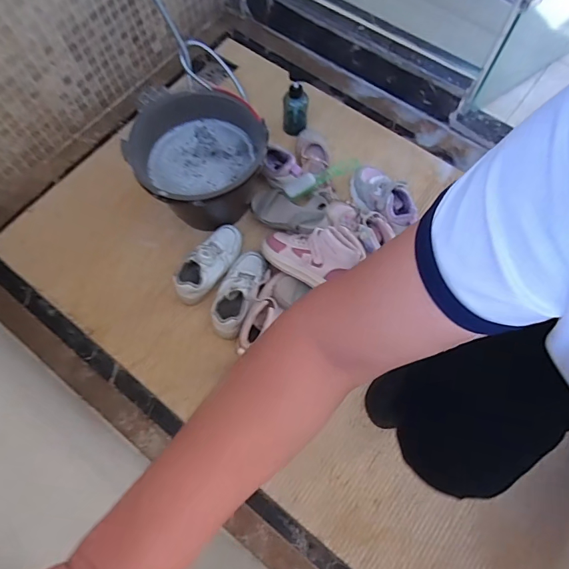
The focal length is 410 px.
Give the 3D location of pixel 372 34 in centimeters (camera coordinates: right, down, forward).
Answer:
(23.2, -66.2, 108.9)

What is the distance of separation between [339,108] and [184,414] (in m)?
0.86

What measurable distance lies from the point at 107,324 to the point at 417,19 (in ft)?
4.33

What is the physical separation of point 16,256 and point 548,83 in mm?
1444

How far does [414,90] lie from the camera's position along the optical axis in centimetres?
108.3

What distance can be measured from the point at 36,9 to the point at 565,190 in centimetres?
108.2

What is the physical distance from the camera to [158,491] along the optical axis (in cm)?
26.1

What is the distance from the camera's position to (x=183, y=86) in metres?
1.15

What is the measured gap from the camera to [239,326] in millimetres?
862

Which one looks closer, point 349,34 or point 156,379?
point 156,379

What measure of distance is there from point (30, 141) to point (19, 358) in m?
0.55

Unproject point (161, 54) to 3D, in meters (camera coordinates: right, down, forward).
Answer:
(-0.359, -0.671, 1.204)

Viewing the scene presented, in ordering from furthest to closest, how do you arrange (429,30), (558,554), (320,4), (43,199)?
(429,30) → (320,4) → (43,199) → (558,554)

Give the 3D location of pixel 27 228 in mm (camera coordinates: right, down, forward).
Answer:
(-618, -134, 990)

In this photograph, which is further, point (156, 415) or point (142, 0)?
point (142, 0)

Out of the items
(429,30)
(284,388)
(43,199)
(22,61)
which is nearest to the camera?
(284,388)

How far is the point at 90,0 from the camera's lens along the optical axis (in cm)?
94.9

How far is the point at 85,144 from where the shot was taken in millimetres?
1133

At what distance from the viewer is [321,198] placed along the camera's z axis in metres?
0.92

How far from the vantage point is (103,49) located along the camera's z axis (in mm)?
1044

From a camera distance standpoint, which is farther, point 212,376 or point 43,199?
point 43,199

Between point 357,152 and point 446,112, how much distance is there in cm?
25.8

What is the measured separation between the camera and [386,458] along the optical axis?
810 mm
